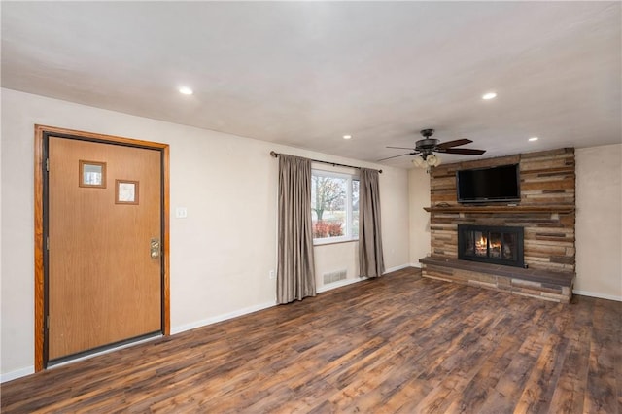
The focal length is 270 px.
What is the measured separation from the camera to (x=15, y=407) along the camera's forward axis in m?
2.04

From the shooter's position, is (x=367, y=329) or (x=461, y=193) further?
(x=461, y=193)

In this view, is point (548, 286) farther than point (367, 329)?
Yes

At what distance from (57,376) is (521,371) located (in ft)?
13.6

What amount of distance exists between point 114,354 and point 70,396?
62cm

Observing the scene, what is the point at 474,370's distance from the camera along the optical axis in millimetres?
2459

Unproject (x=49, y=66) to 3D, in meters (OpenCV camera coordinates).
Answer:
(-1.90, -1.02, 1.98)

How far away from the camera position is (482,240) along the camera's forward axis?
18.3 feet

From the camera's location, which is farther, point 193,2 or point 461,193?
point 461,193

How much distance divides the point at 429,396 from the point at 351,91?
258cm

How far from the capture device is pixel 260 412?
77.5 inches

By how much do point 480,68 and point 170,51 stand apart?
2191mm

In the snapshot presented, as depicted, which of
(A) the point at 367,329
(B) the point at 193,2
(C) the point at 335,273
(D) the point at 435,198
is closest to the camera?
(B) the point at 193,2

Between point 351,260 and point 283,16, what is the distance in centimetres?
456

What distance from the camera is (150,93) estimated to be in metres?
2.43

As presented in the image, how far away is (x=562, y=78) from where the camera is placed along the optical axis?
2172mm

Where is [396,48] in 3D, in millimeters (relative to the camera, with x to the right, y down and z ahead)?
(550, -1027, 1759)

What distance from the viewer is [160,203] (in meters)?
3.17

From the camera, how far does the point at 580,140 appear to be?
409cm

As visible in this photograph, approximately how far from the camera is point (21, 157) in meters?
2.41

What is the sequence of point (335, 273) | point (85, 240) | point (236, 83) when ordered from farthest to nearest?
point (335, 273)
point (85, 240)
point (236, 83)

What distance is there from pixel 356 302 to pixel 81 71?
4.14 m

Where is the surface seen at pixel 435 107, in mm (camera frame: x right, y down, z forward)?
(1268, -1011, 2762)
